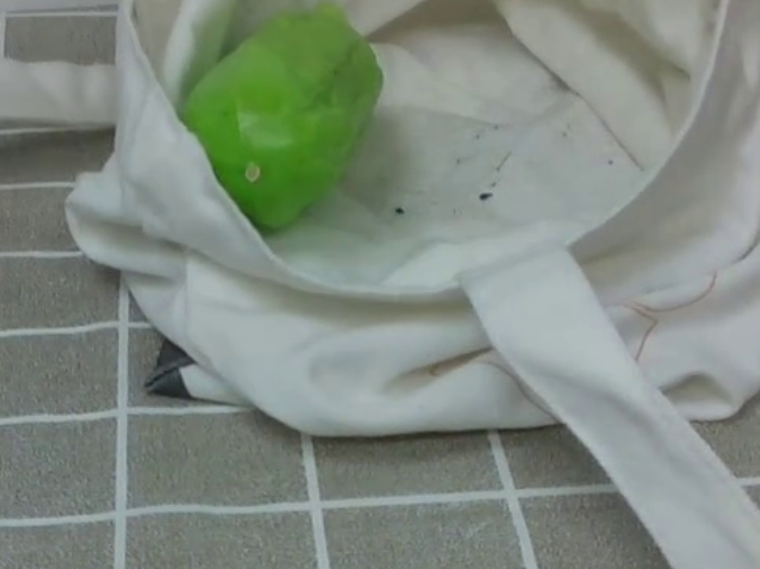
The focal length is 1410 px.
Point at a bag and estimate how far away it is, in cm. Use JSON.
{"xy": [449, 346], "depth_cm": 32.0}
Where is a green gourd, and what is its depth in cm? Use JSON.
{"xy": [286, 111], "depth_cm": 34.1}
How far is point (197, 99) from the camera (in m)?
0.35
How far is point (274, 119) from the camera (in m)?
0.34
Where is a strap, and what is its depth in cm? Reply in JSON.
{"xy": [701, 551], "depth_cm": 27.3}
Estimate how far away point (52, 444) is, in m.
0.34
